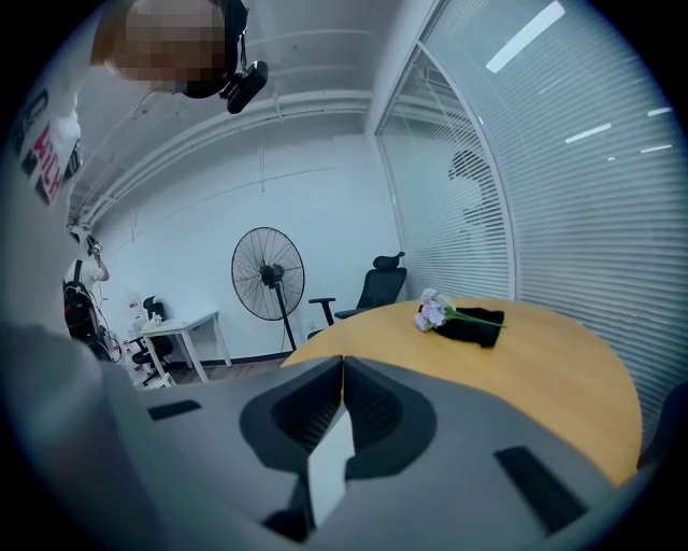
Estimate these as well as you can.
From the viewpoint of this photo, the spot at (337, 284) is 178 centimeters away.
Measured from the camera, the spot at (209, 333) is 163 centimeters away.
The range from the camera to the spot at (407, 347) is 46 centimeters.
